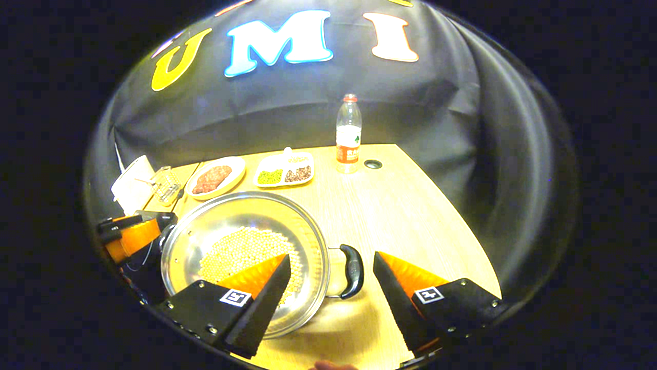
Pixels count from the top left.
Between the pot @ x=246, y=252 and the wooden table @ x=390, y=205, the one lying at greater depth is the wooden table.
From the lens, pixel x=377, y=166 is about 0.449 m away.
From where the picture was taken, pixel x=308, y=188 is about 0.384 m away.
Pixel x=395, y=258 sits 0.125 m from the camera.
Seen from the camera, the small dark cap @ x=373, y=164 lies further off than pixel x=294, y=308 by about 0.310 m.
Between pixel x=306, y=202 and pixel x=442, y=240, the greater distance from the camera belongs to pixel x=306, y=202.
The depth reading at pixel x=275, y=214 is 0.255 m.
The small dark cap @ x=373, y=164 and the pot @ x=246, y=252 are 0.406 m apart.
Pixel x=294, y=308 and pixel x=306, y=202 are 0.240 m apart.
